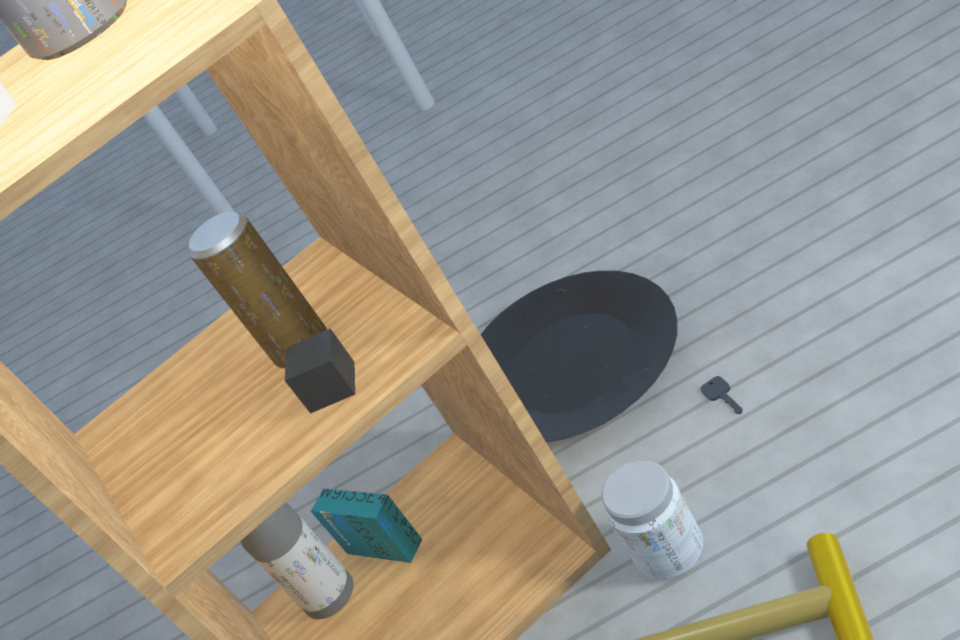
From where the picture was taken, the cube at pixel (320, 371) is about 0.852 m away.
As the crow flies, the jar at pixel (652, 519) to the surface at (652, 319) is 0.336 m.
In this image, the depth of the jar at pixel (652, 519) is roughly 0.951 m.
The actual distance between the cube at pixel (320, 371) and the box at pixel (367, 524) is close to 0.299 m.
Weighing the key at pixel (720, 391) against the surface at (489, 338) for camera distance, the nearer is the key at pixel (720, 391).
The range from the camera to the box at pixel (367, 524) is 1.104 m.
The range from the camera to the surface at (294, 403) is 0.896 m.
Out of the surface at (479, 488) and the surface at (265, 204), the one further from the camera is the surface at (265, 204).
